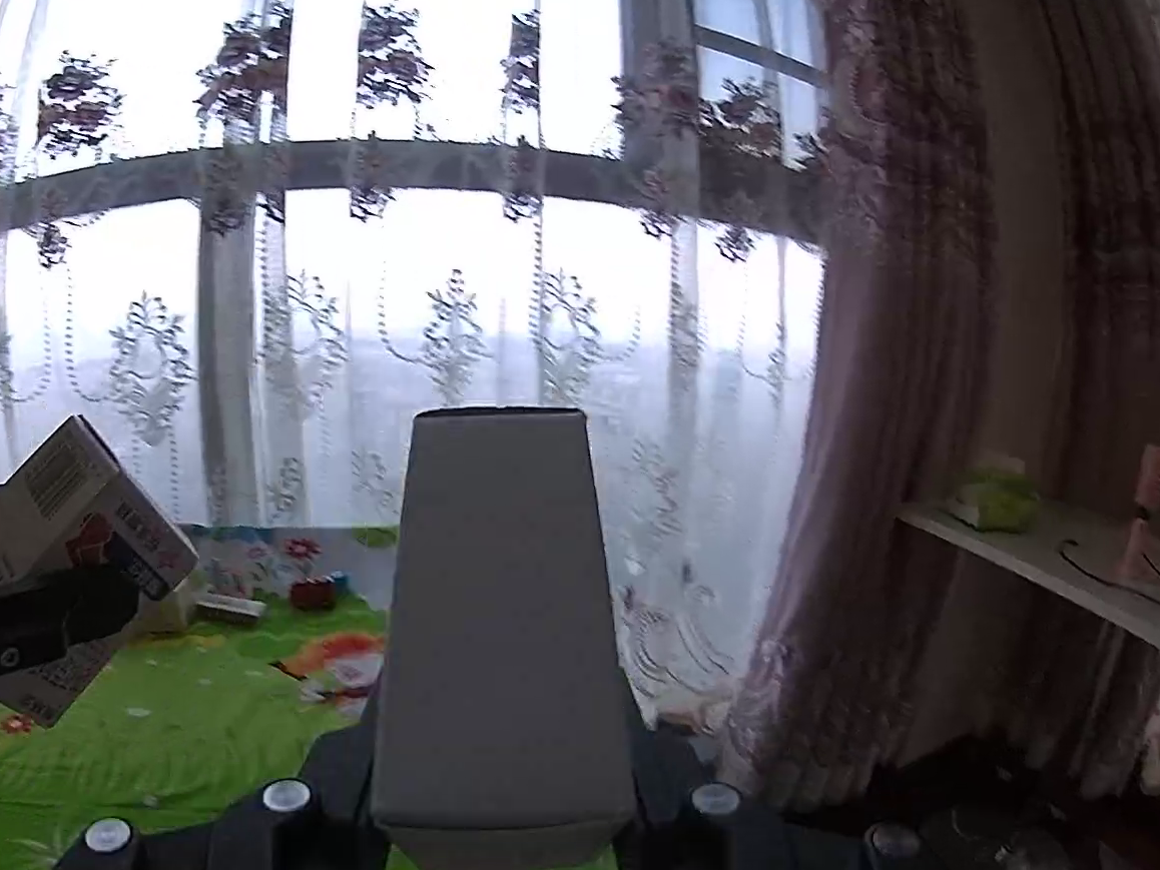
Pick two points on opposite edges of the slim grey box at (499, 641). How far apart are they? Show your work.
Actual size ~ 3.4 cm
Edge pixels: (390, 641), (615, 641)
Size in pixels = 615 - 390 = 225 px
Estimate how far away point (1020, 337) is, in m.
0.81
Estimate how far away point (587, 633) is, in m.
0.09
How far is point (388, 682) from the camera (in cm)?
8.7
